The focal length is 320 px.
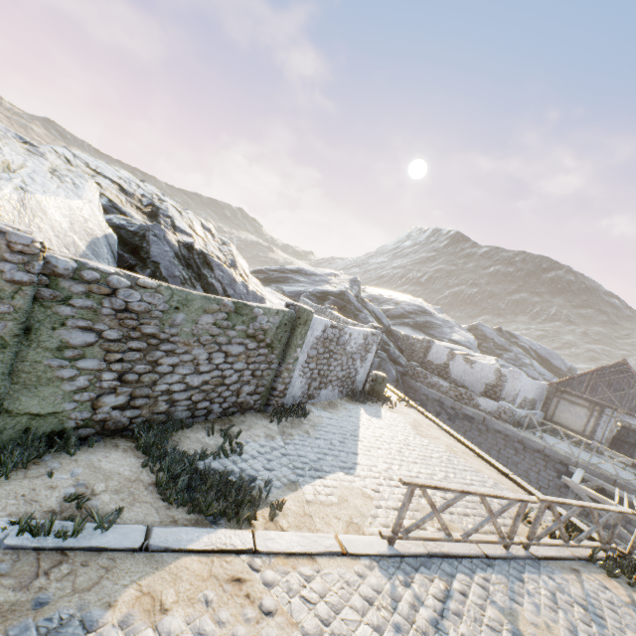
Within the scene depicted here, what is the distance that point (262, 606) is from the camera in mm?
3777

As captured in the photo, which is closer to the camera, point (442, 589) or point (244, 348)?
point (442, 589)

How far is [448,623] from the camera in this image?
14.4 feet

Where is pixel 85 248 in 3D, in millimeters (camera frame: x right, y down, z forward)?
(-5265, -1567, 7215)

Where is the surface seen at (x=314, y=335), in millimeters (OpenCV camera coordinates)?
(-110, 548, 10023)

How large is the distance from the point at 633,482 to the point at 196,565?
2123cm

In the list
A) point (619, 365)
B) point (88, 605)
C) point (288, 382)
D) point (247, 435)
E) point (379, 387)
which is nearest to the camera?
point (88, 605)

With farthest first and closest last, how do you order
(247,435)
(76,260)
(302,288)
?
(302,288) → (247,435) → (76,260)

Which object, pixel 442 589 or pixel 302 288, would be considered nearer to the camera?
pixel 442 589

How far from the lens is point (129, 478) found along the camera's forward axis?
5023mm

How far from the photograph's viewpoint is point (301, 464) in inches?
279

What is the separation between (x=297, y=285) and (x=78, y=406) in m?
24.7

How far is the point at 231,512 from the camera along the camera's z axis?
15.7ft

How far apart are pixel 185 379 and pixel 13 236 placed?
12.3ft

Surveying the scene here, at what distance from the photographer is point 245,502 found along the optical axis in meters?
5.18

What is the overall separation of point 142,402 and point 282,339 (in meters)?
3.77

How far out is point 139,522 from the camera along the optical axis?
432cm

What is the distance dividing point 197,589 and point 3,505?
2.62 m

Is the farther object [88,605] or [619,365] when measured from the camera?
[619,365]

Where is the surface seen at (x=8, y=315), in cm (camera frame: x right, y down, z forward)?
(-407, -3, 418)

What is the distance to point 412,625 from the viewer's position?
13.7 feet

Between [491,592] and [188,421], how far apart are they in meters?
6.47

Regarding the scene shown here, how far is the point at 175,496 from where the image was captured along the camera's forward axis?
15.8ft
